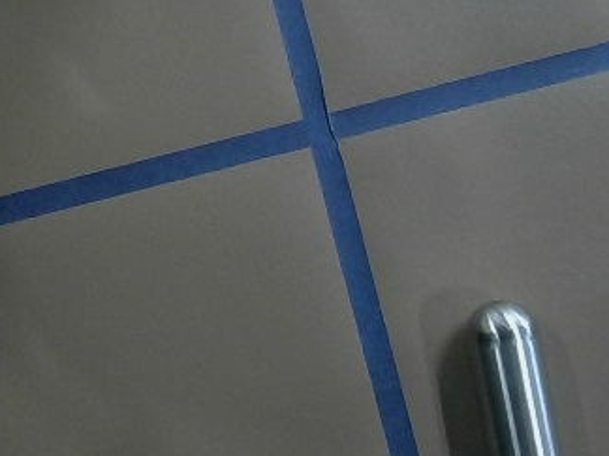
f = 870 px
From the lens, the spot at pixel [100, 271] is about 30.7 centimeters away.
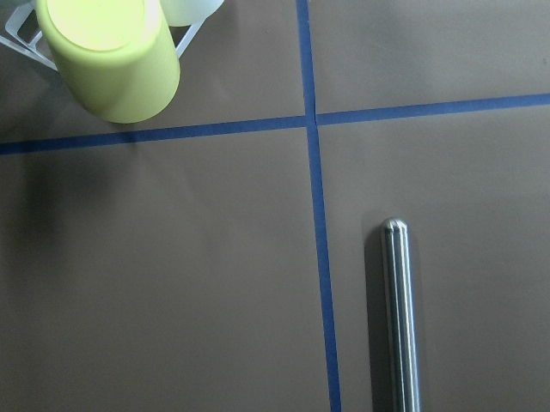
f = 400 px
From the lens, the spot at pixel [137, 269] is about 35.3 centimeters away.
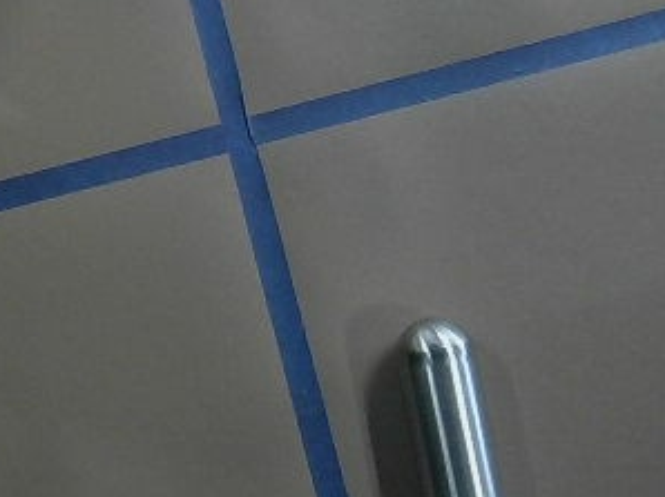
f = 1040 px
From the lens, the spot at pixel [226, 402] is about 33.9 centimeters away.
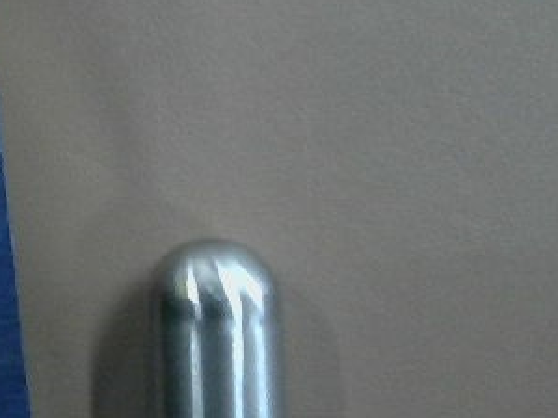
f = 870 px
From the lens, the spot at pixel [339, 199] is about 16.8 centimeters away.
